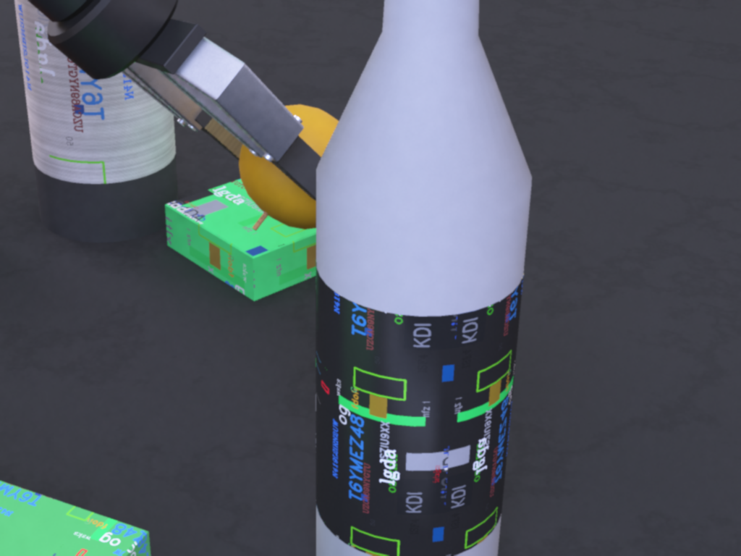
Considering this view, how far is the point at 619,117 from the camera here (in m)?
0.99

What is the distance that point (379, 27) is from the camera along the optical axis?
3.813 ft

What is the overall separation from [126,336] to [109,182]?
0.386 feet

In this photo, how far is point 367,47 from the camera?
111.5 cm

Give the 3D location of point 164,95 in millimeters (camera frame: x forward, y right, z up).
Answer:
(632, -100, 89)

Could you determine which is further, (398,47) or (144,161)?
(144,161)

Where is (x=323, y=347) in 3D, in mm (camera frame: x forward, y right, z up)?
(476, -17, -26)

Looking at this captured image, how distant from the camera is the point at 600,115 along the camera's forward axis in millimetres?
993

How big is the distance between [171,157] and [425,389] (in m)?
0.40

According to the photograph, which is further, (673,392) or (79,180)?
(79,180)

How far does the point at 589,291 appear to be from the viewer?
75.9cm

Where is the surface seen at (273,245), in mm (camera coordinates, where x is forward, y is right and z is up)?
(738, -55, 18)

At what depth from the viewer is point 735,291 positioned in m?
0.76

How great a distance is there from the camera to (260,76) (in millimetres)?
1050

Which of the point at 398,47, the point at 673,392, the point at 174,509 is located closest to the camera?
the point at 398,47

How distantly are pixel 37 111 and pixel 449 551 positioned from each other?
0.41 meters

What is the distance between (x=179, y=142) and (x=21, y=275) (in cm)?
20.8

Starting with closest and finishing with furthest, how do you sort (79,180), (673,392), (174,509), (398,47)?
(398,47), (174,509), (673,392), (79,180)

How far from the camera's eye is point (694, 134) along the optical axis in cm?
96.5

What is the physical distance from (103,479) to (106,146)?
24.3 cm

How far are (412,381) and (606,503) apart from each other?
0.583ft

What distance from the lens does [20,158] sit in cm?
90.2
